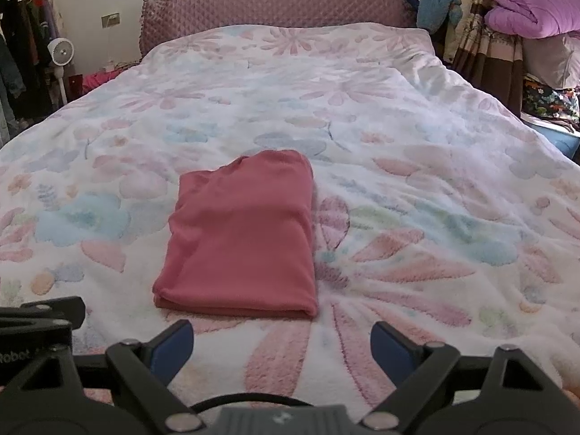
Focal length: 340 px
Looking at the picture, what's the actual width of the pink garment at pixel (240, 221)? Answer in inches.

Approx. 7.0 inches.

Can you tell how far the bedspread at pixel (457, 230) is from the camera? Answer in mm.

Approx. 462 millimetres.

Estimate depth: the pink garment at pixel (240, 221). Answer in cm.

Approx. 42.1 centimetres.

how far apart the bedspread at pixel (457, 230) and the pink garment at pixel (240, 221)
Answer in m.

Approx. 0.317 metres.

